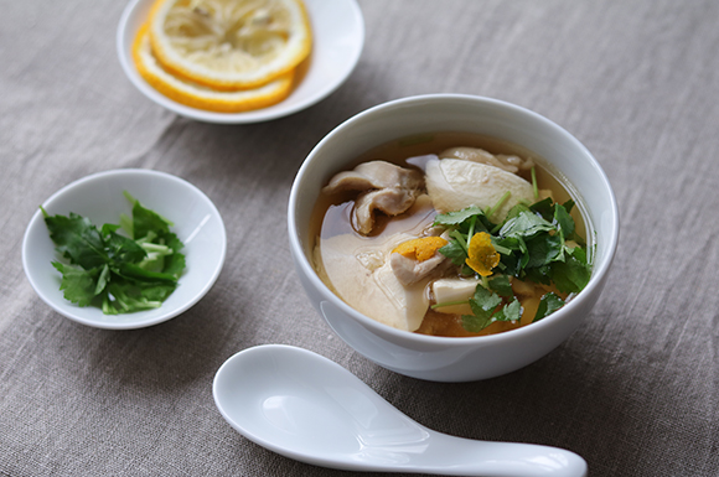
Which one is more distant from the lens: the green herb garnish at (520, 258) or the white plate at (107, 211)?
white plate
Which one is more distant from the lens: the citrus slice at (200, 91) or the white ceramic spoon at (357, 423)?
citrus slice
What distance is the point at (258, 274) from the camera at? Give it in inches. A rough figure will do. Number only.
15
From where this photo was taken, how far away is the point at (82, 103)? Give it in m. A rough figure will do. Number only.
0.43
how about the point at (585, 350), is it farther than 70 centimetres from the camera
no
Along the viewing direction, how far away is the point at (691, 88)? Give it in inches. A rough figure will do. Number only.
17
